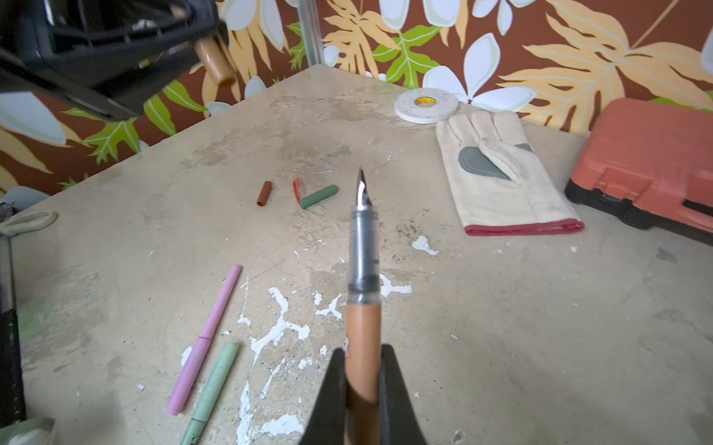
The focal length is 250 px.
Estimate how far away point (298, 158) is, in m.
0.436
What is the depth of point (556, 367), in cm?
21.2
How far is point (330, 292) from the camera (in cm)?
27.5
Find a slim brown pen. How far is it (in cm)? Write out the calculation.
Position in the image: (362, 365)
Edge pixels: (346, 306), (380, 307)
Size in the image = sqrt((380 - 346)**2 + (307 - 306)**2) = 34 px
True size ~ 1.1 cm
Depth = focal length * true size / size in the image = 250 * 1.1 / 34 = 8.1 cm
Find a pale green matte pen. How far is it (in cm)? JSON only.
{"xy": [206, 402], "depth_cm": 21.3}
